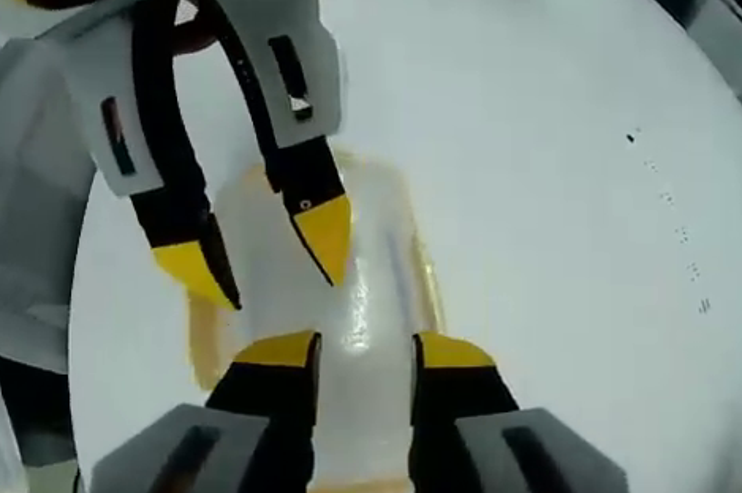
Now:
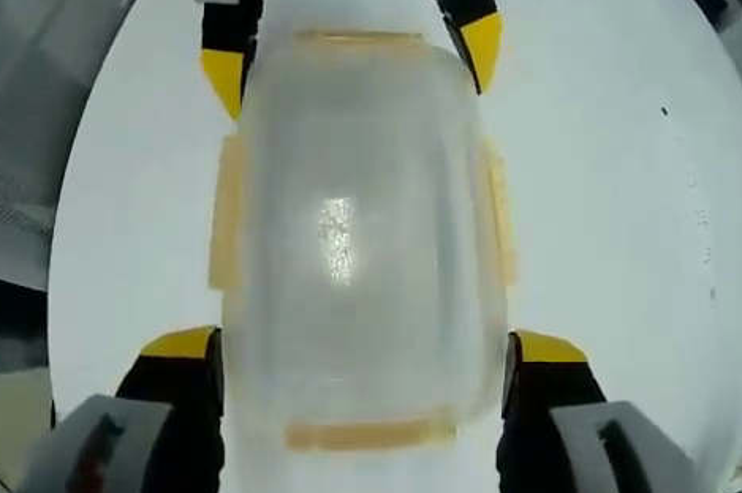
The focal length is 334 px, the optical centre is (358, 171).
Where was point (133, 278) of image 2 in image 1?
[140, 360]
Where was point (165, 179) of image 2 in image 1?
[158, 276]
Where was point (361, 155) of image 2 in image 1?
hidden
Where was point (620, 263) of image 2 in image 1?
[589, 302]
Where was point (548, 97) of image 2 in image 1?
[498, 157]
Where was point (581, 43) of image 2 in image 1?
[533, 90]
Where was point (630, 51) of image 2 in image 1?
[588, 82]
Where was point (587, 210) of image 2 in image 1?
[546, 260]
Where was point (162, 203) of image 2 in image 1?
[158, 297]
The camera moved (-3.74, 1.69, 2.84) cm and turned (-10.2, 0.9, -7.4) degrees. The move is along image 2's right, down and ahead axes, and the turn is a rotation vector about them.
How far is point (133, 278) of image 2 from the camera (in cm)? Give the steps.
In image 1: (140, 360)
Lens distortion: too large to triangulate
Depth ≈ 17.2 cm
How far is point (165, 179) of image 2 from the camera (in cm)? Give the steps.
In image 1: (158, 276)
Lens distortion: too large to triangulate
Depth ≈ 19.9 cm
